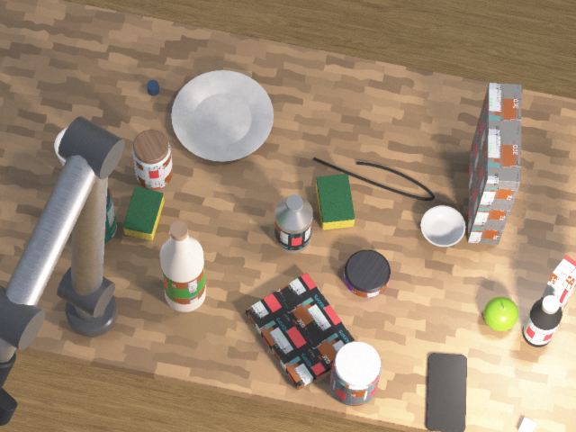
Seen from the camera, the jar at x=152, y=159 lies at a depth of 3.06 m.
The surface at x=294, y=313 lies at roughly 3.06 m from the camera.
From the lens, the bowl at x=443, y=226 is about 3.15 m away.
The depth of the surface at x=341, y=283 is 3.10 m.
